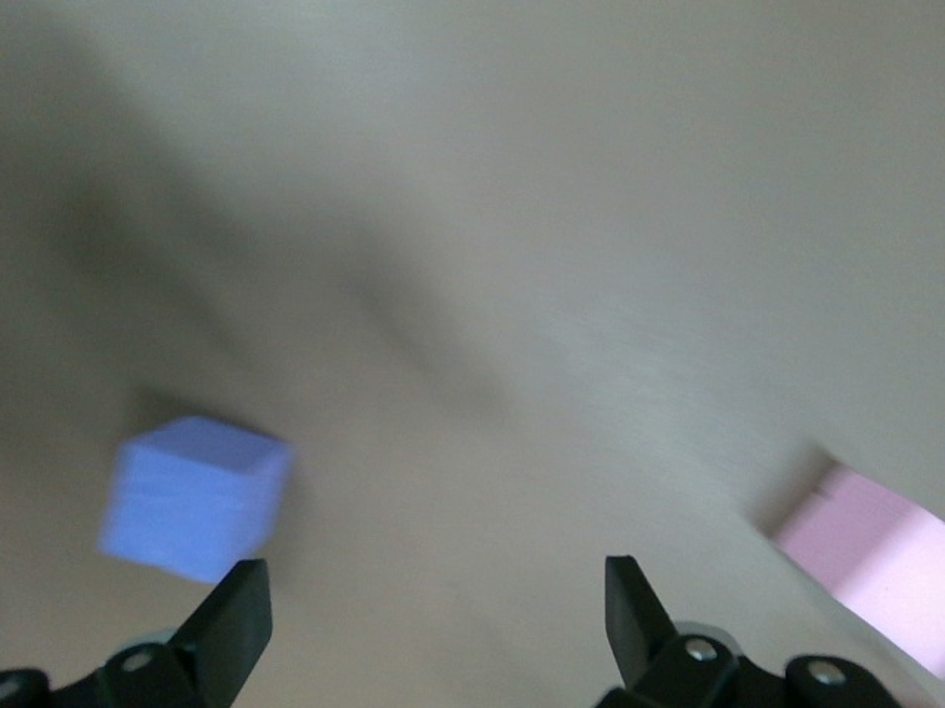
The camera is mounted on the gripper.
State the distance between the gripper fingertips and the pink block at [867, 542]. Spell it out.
two hundred twenty-nine millimetres
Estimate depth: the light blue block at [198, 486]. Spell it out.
two hundred seventy millimetres
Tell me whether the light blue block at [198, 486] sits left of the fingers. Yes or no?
yes
